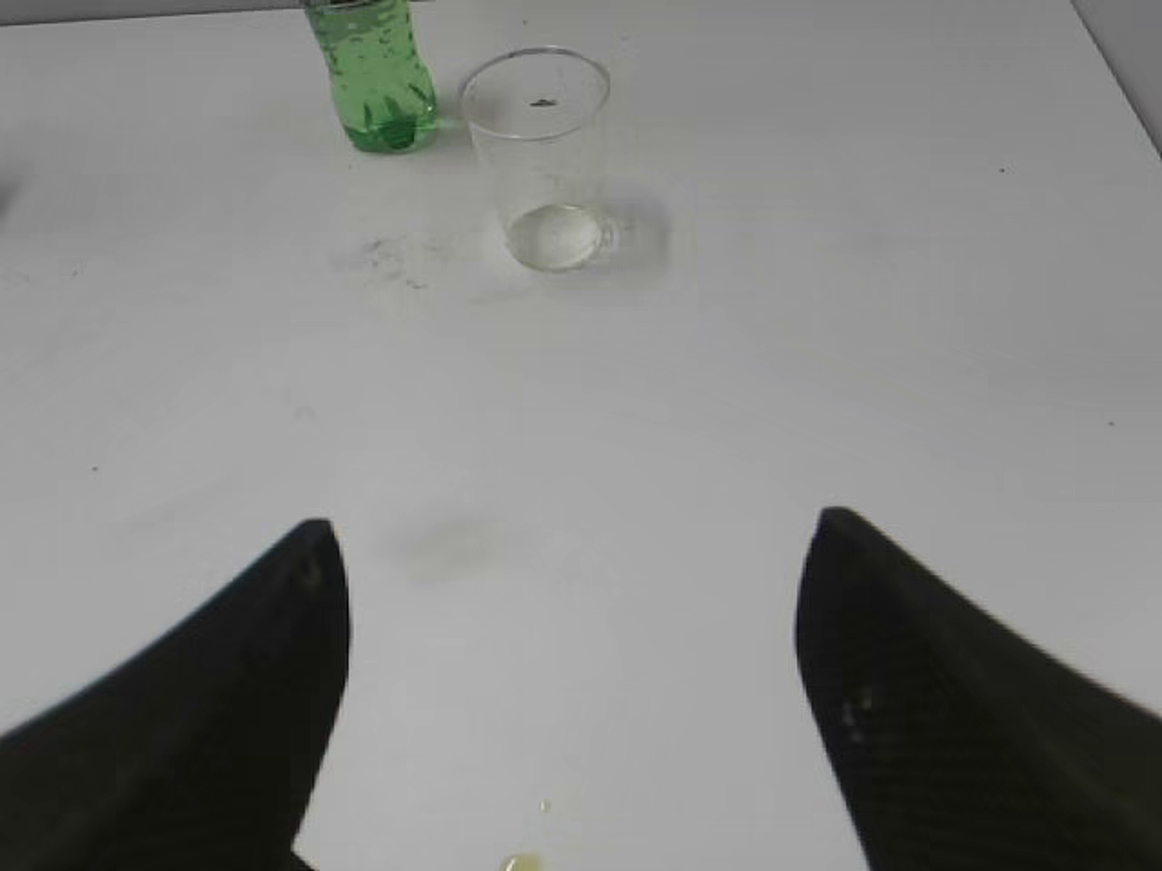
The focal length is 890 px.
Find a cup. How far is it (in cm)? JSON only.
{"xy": [534, 100], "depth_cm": 45.8}
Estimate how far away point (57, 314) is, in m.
0.480
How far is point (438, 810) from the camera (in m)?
0.319
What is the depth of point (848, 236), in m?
0.475
